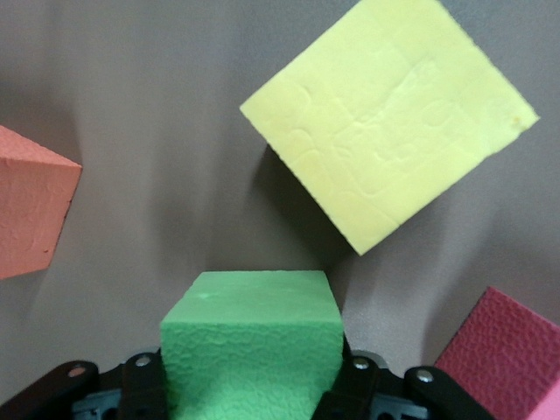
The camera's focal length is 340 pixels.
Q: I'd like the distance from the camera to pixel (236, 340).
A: It's 11.2 cm away.
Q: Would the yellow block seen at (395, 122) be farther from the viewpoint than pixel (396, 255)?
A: no
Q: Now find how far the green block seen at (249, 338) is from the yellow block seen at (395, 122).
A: roughly 8.2 cm
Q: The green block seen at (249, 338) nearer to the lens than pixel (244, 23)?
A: yes
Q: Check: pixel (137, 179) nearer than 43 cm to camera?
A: yes
